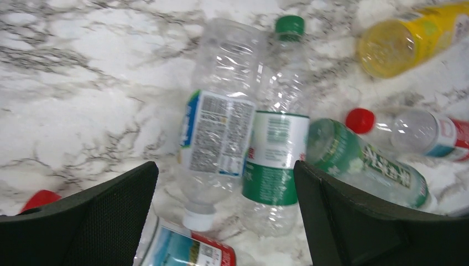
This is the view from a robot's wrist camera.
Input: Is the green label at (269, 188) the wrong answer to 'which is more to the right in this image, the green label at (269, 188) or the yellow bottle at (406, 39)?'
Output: yes
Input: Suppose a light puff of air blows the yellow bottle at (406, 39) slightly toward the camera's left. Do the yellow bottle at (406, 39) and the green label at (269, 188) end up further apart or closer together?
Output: closer together
